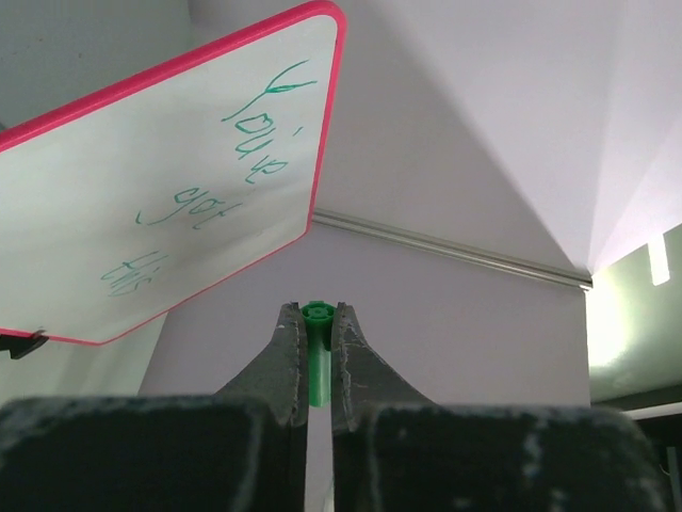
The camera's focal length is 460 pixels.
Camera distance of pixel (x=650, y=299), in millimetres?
about 2076 mm
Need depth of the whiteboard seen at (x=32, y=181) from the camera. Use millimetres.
about 221 mm
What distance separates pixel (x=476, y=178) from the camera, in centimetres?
about 82.1 cm
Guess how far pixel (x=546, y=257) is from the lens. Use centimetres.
about 100.3 cm
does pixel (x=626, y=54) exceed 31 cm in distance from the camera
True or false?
true
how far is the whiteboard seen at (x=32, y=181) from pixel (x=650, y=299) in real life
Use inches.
about 95.3 in
